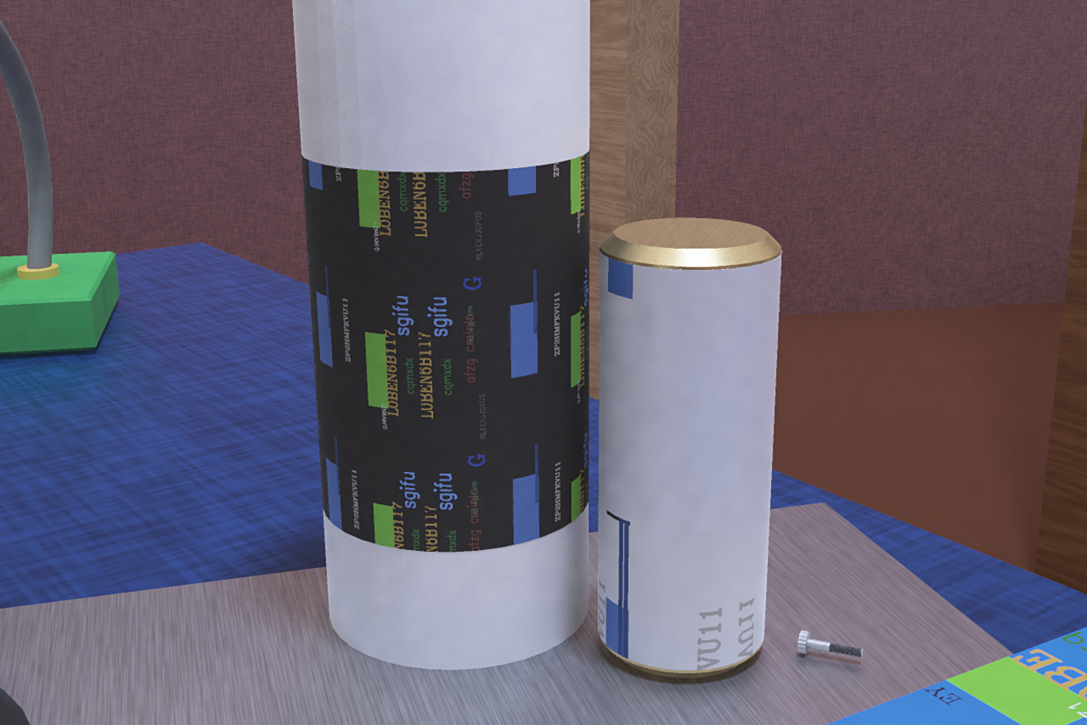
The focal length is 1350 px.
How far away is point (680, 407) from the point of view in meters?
0.383

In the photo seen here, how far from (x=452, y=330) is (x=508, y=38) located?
8.3 centimetres

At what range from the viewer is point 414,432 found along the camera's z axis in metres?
0.397

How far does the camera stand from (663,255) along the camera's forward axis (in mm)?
374

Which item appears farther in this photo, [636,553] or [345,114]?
[636,553]

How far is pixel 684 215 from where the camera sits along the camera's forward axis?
3043 millimetres

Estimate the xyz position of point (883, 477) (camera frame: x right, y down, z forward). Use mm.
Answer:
(551, 186, 2187)

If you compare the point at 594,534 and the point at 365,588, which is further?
the point at 594,534

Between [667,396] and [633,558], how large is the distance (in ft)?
0.176

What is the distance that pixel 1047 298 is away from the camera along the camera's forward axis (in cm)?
323.2

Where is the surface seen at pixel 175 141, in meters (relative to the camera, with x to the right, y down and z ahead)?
(-0.774, -0.465, 2.838)

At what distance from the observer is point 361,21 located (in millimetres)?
365

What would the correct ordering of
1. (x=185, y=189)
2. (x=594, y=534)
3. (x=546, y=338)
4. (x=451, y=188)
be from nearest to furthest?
(x=451, y=188) → (x=546, y=338) → (x=594, y=534) → (x=185, y=189)

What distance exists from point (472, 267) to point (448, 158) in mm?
32

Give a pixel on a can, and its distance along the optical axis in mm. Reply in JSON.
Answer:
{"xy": [685, 441], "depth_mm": 386}

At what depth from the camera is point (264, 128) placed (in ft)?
9.370

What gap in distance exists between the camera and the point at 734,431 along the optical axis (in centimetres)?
38.8

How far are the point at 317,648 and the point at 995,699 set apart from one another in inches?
8.20
